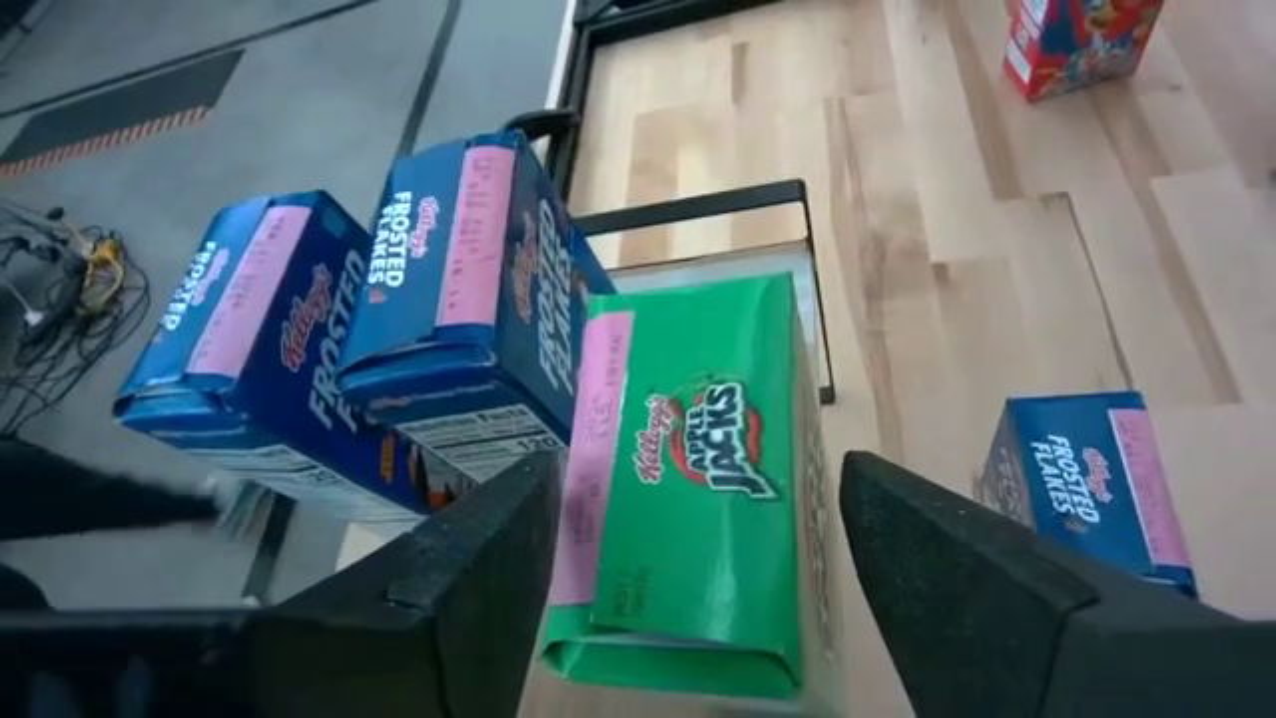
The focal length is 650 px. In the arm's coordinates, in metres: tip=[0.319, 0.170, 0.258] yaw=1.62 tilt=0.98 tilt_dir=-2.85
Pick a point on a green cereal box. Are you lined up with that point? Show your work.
Green cereal box: pixel (702, 399)
Spot straight below the gripper: (703, 477)
Offset right in the image ≈ 0.003 m
Offset up in the image ≈ 0.009 m
Image right, in the arm's axes = (cos(yaw), sin(yaw)) = (cos(1.62), sin(1.62)) = (-0.049, 0.999)
Image up, in the arm's axes = (-sin(yaw), cos(yaw)) = (-0.999, -0.049)
Move = offset right · image right + offset up · image up = 0.003 · (-0.049, 0.999) + 0.009 · (-0.999, -0.049) = (-0.009, 0.003) m
New position = tip + move = (0.319, 0.170) + (-0.009, 0.003) = (0.310, 0.173) m
Length of the move = √((-0.009)² + 0.003²) = 0.009 m
Lined up (within 0.02 m)? 0.009 < 0.02, so yes
